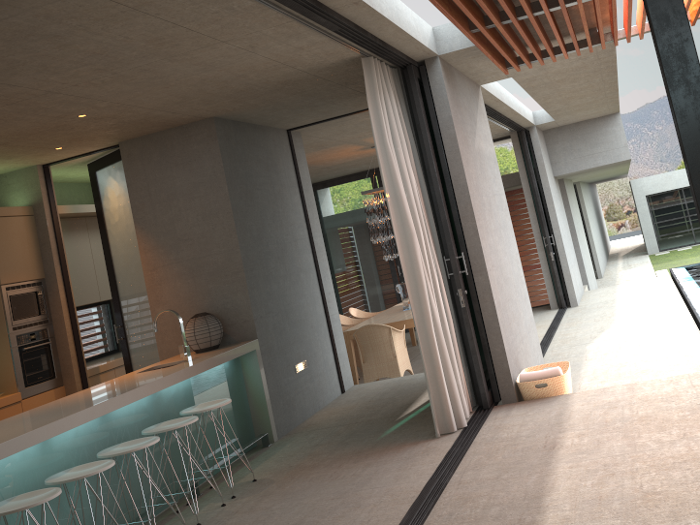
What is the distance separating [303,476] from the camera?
636 cm

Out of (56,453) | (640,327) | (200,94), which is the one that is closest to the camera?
(56,453)

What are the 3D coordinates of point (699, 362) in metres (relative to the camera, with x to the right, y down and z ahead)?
(3.43, 0.98, 8.41)

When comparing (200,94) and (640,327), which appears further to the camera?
(640,327)

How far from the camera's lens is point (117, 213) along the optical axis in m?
8.68

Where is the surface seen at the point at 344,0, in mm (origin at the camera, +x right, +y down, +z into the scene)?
(-36, -1558, 4973)

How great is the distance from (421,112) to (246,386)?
9.41 ft

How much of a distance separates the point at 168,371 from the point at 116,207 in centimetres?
260

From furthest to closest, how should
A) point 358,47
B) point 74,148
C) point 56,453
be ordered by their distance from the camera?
point 74,148 > point 358,47 > point 56,453

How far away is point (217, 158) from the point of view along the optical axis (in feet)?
25.7

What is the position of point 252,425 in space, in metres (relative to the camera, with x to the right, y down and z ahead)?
(-0.85, 1.41, 7.82)

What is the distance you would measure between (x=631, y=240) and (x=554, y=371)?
36.2 metres

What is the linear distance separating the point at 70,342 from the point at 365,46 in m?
4.34

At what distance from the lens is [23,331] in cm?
811

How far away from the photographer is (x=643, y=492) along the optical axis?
4.44m

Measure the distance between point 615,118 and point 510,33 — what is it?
10445 millimetres

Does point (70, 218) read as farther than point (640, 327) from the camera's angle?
No

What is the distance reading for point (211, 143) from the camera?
7.85 metres

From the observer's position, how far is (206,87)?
657 cm

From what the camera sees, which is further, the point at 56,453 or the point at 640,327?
the point at 640,327

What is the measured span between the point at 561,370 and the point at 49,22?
5216 millimetres

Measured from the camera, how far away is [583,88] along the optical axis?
37.0 ft

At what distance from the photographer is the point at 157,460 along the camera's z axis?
20.9 ft
